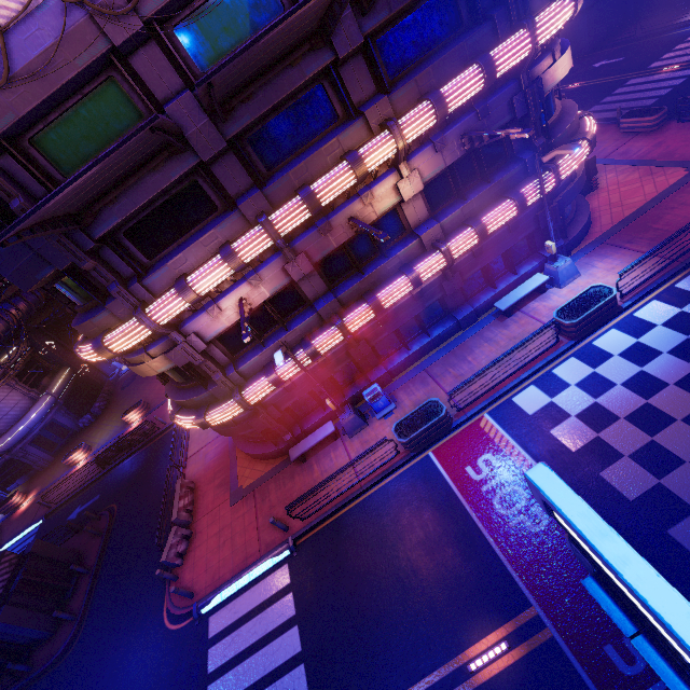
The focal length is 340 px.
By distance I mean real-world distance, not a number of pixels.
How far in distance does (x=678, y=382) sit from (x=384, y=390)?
10.3 meters

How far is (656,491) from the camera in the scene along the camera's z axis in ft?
30.2

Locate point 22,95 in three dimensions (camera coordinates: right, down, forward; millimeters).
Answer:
(-8058, -6228, 8609)

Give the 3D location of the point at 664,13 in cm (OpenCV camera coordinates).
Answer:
(2794, -2898, 3016)

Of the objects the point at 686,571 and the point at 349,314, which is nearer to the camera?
the point at 686,571

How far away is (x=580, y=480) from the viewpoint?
1024 cm

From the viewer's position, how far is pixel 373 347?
16.3 meters

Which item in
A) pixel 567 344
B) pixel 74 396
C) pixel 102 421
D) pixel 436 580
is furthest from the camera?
pixel 74 396

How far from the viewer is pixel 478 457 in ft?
40.3

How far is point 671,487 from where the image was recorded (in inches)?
358

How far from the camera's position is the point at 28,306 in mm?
27391

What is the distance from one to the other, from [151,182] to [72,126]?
236 cm

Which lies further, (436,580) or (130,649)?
(130,649)

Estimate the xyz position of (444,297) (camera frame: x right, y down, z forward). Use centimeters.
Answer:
(462, -222, 1598)

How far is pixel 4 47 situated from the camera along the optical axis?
7.80 metres

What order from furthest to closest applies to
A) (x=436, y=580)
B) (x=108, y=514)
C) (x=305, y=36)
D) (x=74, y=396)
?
(x=74, y=396)
(x=108, y=514)
(x=436, y=580)
(x=305, y=36)

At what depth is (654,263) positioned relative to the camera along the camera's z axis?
515 inches

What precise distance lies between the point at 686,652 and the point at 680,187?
20.4 m

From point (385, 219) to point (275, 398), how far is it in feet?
29.1

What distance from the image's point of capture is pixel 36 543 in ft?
60.8

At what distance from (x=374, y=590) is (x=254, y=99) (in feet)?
50.8

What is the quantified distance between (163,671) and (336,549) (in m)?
8.04

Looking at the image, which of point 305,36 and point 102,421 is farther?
point 102,421
